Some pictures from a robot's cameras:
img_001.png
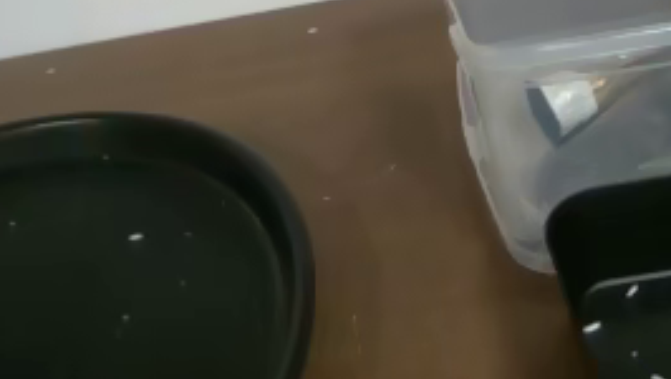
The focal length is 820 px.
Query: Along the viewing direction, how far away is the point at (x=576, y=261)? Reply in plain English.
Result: The point at (x=576, y=261) lies at roughly 321mm from the camera.
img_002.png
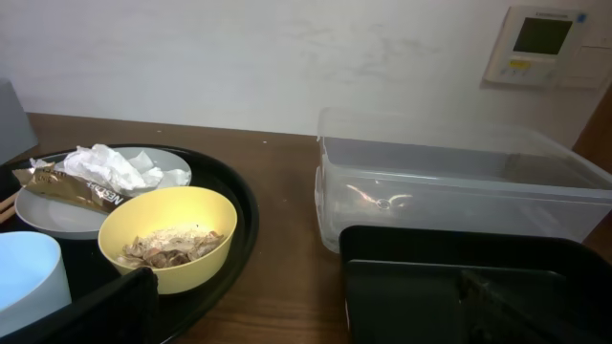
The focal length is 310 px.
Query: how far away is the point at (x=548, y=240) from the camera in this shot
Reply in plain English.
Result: From the lens, the point at (x=548, y=240) is about 328mm away.
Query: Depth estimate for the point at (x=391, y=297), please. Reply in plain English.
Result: Along the camera's viewing axis, the point at (x=391, y=297) is 295mm out.
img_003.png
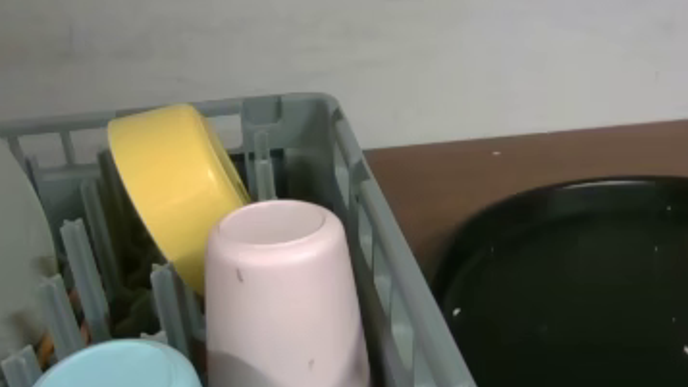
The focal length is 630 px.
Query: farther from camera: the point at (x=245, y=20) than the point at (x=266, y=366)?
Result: yes
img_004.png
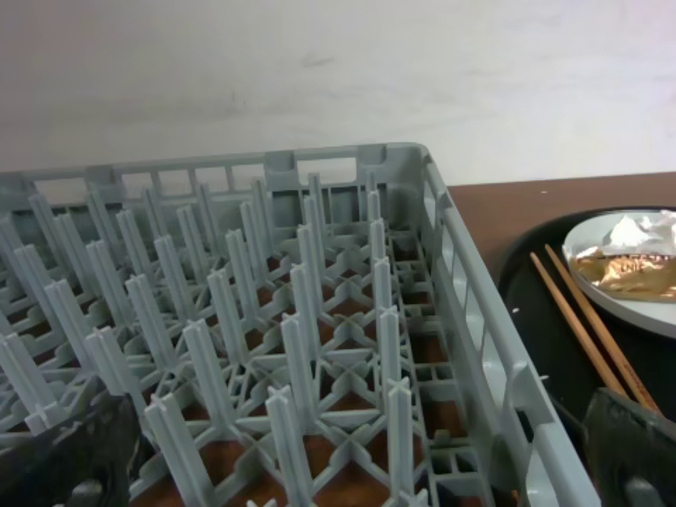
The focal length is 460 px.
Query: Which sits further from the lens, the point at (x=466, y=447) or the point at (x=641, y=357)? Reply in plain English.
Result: Of the point at (x=641, y=357) and the point at (x=466, y=447), the more distant from the viewpoint is the point at (x=641, y=357).
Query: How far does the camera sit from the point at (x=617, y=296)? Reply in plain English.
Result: The distance from the camera to the point at (x=617, y=296) is 355mm.
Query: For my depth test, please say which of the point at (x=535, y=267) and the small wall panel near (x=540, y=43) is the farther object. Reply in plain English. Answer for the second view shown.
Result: Of the point at (x=535, y=267) and the small wall panel near (x=540, y=43), the one farther from the camera is the small wall panel near (x=540, y=43).
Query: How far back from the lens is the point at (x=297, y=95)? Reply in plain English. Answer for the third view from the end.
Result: The point at (x=297, y=95) appears at a camera distance of 586mm.
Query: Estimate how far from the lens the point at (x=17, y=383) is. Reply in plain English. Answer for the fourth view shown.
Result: From the lens, the point at (x=17, y=383) is about 270mm away.
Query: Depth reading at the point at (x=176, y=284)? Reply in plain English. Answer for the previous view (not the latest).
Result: The camera's distance to the point at (x=176, y=284) comes out to 286mm.
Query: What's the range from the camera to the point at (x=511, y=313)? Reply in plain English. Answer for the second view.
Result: The camera sees the point at (x=511, y=313) at a depth of 69mm.
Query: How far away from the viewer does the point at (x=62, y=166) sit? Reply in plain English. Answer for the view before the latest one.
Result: The point at (x=62, y=166) lies at roughly 458mm from the camera.
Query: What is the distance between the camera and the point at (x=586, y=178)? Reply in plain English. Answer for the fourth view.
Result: The distance from the camera to the point at (x=586, y=178) is 594mm.
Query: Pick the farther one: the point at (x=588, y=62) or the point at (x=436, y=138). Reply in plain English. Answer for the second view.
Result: When the point at (x=588, y=62) and the point at (x=436, y=138) are compared by camera distance, the farther is the point at (x=588, y=62).
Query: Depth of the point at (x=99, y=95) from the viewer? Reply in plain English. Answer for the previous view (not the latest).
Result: In camera coordinates, the point at (x=99, y=95) has a depth of 577mm.
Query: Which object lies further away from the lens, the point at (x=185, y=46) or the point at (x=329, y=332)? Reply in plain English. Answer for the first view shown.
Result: Between the point at (x=185, y=46) and the point at (x=329, y=332), the greater distance from the camera belongs to the point at (x=185, y=46).
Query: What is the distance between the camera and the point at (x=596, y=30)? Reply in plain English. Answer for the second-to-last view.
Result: The point at (x=596, y=30) sits 620mm from the camera.
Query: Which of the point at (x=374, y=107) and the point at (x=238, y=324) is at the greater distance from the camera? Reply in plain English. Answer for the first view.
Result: Checking the point at (x=374, y=107) against the point at (x=238, y=324), the farther from the camera turns out to be the point at (x=374, y=107).
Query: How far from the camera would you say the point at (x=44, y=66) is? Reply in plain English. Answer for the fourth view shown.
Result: The camera is separated from the point at (x=44, y=66) by 563mm.
